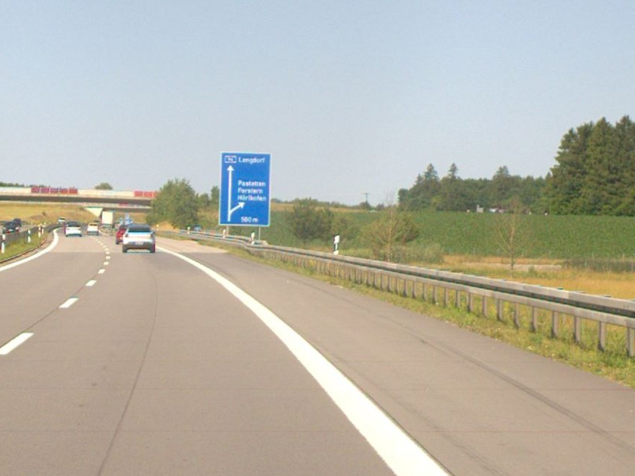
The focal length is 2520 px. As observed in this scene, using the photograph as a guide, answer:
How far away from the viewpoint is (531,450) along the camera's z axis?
1724 cm

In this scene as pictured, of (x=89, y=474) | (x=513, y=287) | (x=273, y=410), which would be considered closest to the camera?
(x=89, y=474)

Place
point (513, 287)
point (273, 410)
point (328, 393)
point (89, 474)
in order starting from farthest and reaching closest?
point (513, 287), point (328, 393), point (273, 410), point (89, 474)

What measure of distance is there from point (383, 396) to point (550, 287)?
14023 millimetres

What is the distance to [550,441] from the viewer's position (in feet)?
58.9

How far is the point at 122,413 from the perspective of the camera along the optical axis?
20143mm

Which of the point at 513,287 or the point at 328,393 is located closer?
the point at 328,393

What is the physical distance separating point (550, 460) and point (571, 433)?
2112mm

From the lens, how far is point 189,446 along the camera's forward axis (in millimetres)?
17394

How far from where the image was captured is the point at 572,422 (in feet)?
64.4

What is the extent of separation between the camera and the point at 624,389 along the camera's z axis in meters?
23.6

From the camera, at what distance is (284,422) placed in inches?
759

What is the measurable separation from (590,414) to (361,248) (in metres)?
55.5

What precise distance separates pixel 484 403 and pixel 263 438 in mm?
3908

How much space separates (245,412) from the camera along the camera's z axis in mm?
20244

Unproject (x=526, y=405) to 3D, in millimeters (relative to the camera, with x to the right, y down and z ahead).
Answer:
(1765, 1409, 21365)

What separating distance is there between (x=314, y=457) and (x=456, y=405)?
4.91 meters

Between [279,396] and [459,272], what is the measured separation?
26616 mm

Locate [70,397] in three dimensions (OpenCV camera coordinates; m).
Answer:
(-2.17, 1.39, 22.01)

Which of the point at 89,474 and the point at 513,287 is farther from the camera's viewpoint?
the point at 513,287

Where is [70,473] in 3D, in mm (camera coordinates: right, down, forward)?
(-1522, 1450, 15523)

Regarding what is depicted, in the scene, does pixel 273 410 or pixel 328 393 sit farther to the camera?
pixel 328 393

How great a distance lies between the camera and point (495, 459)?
16.7m
